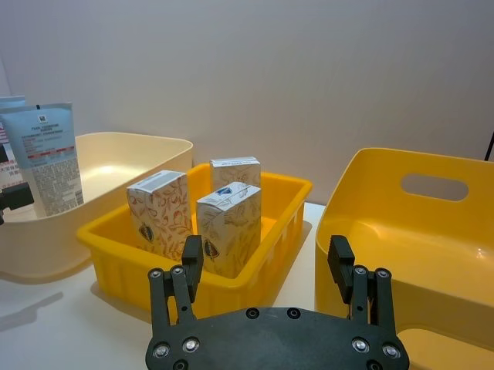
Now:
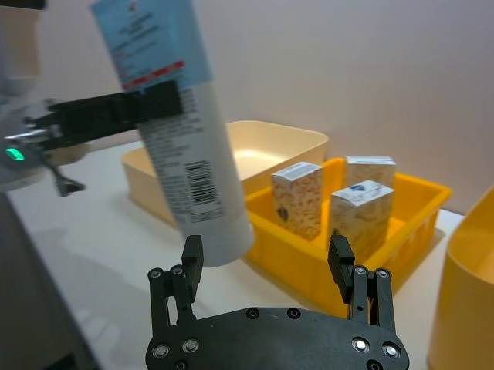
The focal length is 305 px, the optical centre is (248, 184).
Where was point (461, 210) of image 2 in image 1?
[322, 200]
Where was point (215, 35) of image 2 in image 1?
[47, 33]
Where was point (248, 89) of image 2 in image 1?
[97, 97]
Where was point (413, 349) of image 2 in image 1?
hidden
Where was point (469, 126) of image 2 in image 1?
[317, 123]
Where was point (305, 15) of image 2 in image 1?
[152, 14]
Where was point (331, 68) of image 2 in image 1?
[187, 71]
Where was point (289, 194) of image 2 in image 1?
[150, 209]
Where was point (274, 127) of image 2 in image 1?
[133, 138]
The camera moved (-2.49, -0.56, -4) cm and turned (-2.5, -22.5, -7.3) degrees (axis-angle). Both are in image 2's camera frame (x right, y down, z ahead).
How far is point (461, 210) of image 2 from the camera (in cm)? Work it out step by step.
In image 1: (322, 200)
Lens distortion: small
Without the rotation = (322, 200) rotated by (2.5, 22.5, 7.3) degrees = (467, 208)
Shift in x = 467 - 461 = 6 px, too small to triangulate
Estimated depth ≈ 47.4 cm
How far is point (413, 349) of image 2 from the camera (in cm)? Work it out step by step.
In image 1: hidden, so can't triangulate
Estimated depth ≈ 26.8 cm
